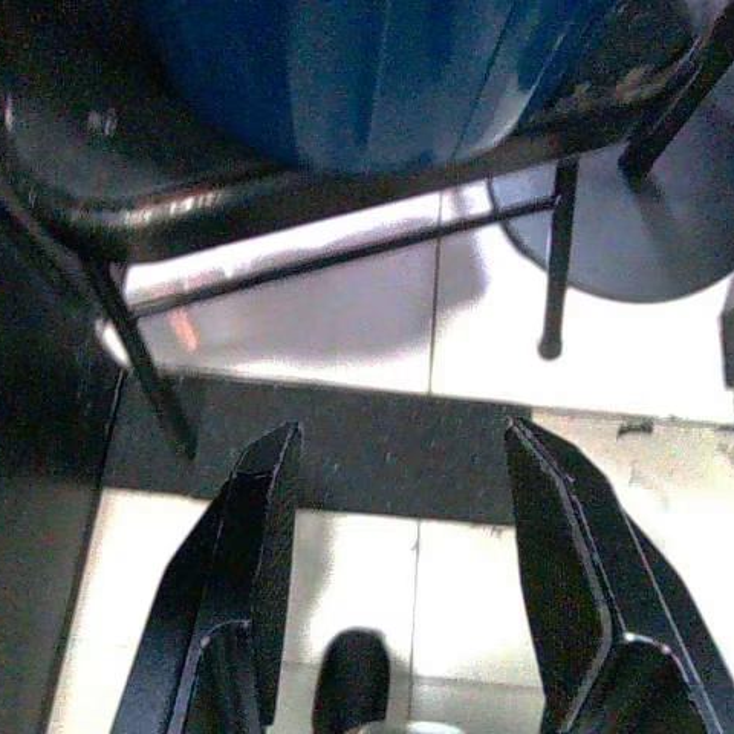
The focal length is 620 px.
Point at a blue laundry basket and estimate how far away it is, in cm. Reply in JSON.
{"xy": [334, 84], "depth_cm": 26.3}
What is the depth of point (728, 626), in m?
0.625
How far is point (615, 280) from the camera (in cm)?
69.2
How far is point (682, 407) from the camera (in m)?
0.664
